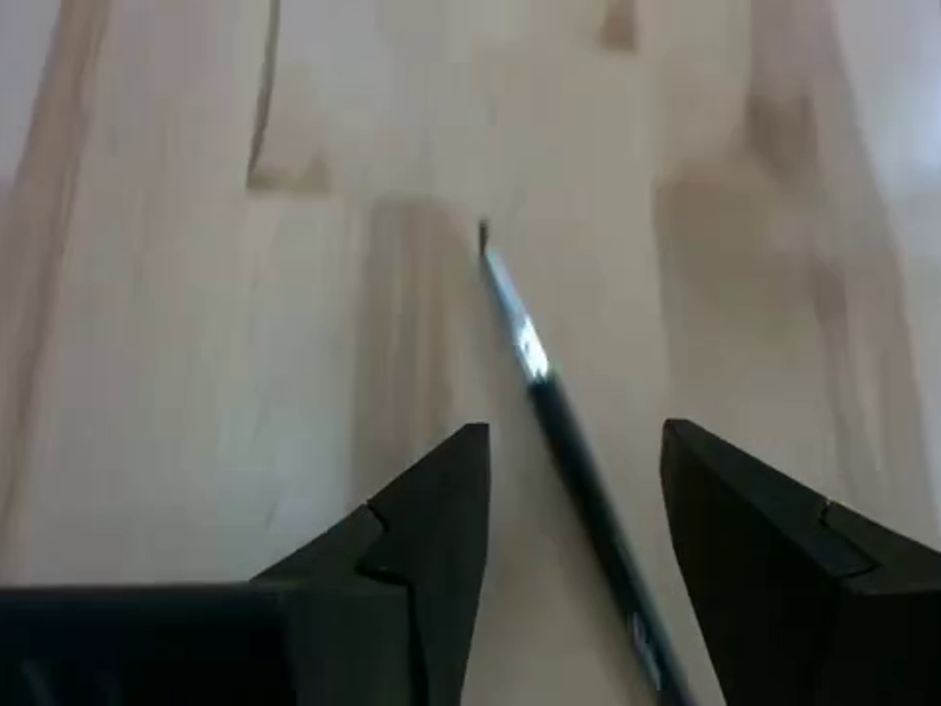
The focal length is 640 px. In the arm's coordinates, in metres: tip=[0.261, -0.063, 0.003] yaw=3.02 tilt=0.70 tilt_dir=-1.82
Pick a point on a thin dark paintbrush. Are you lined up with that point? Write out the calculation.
Thin dark paintbrush: pixel (561, 442)
Going straight down, the gripper lands at: (572, 475)
Gap right in the picture ~ -0.003 m
Gap up in the picture ~ 0.007 m
Picture right, in the arm's axes = (cos(yaw), sin(yaw)) = (cos(3.02), sin(3.02)) = (-0.993, 0.121)
Picture up, in the arm's axes = (-sin(yaw), cos(yaw)) = (-0.121, -0.993)
Move = gap right * picture right + gap up * picture up = -0.003 * (-0.993, 0.121) + 0.007 * (-0.121, -0.993) = (0.002, -0.007) m
Target = tip + move = (0.261, -0.063) + (0.002, -0.007) = (0.263, -0.070) m
Length of the move = sqrt(0.002**2 + (-0.007)**2) = 0.007 m
Lined up (within 0.02 m)? 0.007 < 0.02, so yes
